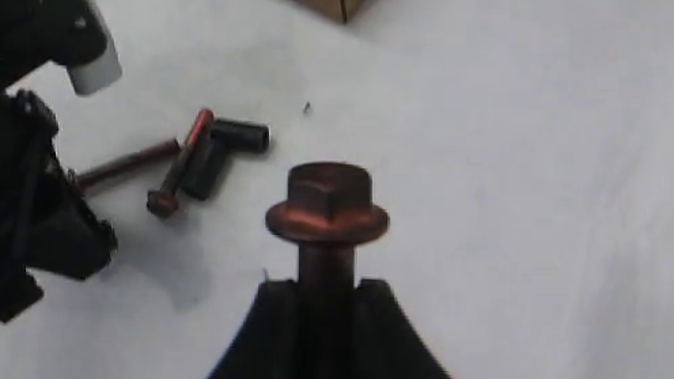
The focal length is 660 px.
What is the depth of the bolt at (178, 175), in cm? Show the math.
Actual span: about 6.9 cm
Endpoints: (155, 214), (214, 119)
Span in the image = sqrt((214 - 155)^2 + (214 - 119)^2) = 112 px
Depth = focal length * actual span / span in the image = 660 * 6.9 / 112 = 40.7 cm
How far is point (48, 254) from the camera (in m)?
0.30
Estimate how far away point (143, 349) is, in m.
0.37
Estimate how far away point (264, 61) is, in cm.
45.2
